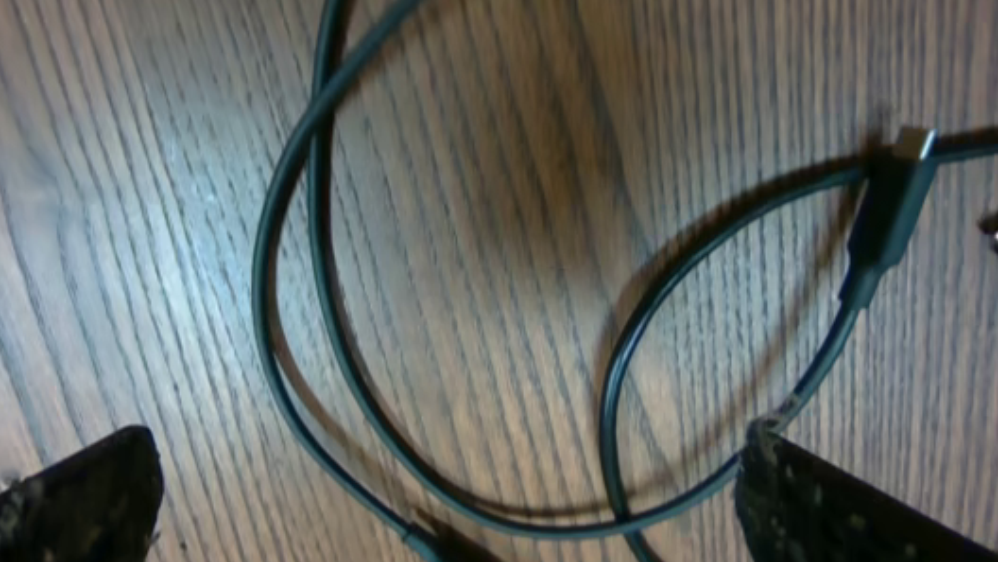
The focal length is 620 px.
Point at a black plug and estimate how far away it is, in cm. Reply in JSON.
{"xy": [906, 165], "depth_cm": 13.5}
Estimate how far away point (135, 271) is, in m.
0.174
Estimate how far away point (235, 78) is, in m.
0.155
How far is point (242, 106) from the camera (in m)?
0.157
